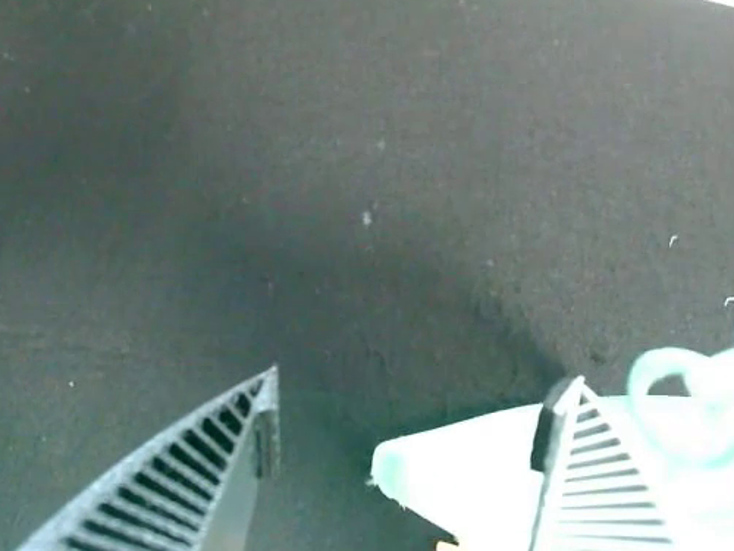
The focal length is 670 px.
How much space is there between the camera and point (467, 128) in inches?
14.90

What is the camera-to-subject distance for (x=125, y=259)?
13.07 inches

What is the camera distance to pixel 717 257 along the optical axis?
1.267 feet

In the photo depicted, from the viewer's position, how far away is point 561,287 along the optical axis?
1.204 ft

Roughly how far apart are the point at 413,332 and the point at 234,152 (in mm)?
135

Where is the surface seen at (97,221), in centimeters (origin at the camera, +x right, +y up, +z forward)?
(-13.8, 2.8, 33.4)

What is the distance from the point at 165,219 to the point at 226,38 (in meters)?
0.109

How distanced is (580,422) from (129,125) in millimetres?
301

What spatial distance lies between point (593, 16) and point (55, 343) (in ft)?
1.156

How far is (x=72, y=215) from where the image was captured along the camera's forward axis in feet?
1.092

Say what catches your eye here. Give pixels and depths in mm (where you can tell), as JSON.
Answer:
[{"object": "pouch", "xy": [464, 473], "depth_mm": 328}, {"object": "strap ring", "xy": [676, 385]}]

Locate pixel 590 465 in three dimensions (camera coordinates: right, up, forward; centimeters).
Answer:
(3.4, -2.9, 10.4)

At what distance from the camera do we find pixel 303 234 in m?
0.350

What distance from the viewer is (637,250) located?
1.244 feet

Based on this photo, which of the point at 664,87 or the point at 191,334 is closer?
the point at 191,334

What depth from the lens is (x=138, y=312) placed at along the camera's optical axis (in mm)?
327
